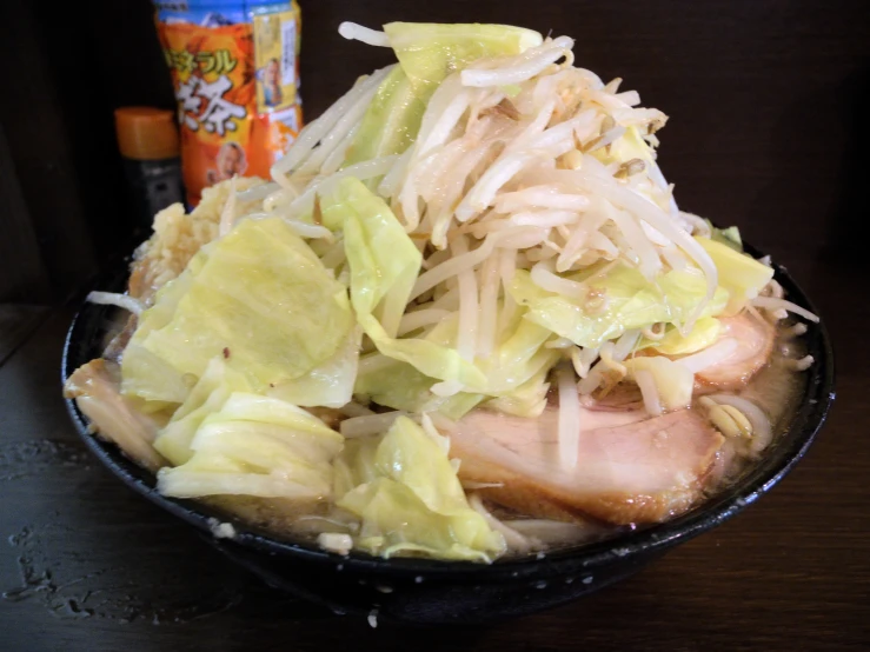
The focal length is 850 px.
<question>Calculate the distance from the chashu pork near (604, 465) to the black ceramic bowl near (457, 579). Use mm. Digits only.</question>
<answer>50</answer>
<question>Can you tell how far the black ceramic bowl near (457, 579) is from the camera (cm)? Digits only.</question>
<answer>19.0</answer>
